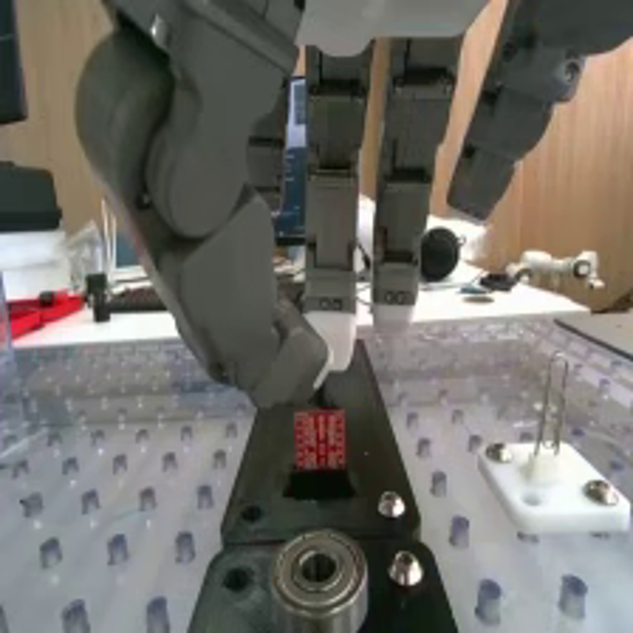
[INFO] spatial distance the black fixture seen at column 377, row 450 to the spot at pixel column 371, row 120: 261.1cm
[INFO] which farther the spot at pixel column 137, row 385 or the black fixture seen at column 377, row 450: the spot at pixel column 137, row 385
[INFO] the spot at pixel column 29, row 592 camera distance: 12.5cm
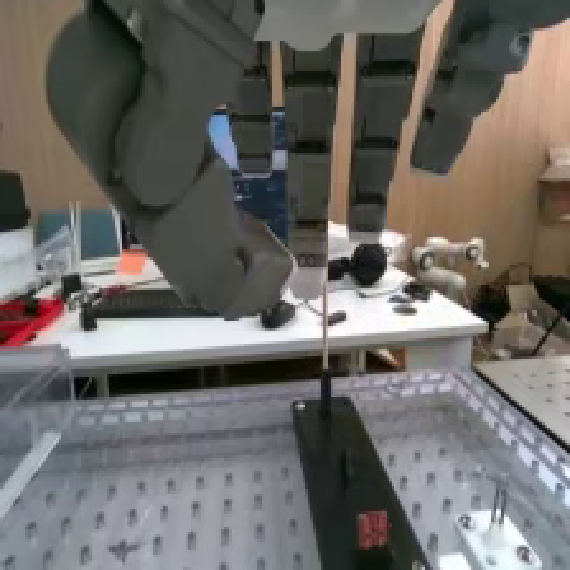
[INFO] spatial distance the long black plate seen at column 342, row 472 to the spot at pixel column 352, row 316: 56.2cm
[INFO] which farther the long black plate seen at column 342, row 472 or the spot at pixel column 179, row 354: the spot at pixel column 179, row 354
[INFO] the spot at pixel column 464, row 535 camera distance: 24.5cm
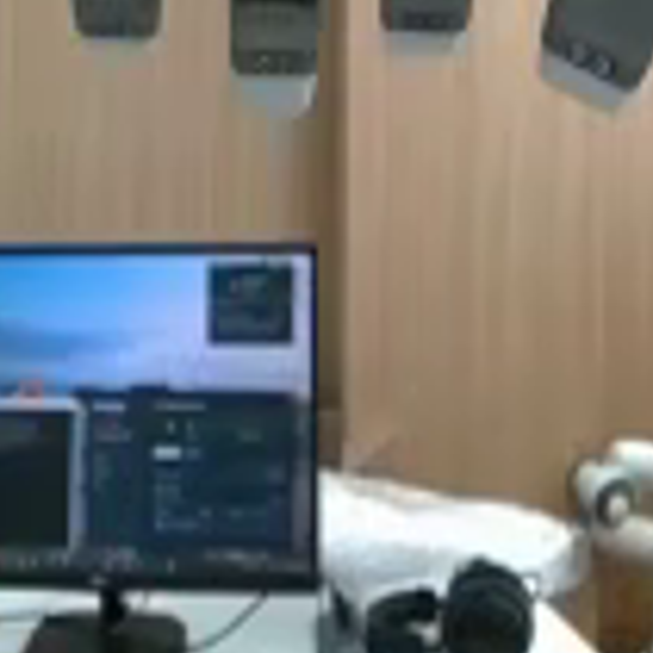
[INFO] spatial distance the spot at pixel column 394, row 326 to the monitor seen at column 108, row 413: 165.7cm
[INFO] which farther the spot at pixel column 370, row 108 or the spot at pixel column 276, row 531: the spot at pixel column 370, row 108
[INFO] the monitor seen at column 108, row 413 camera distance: 105.7cm
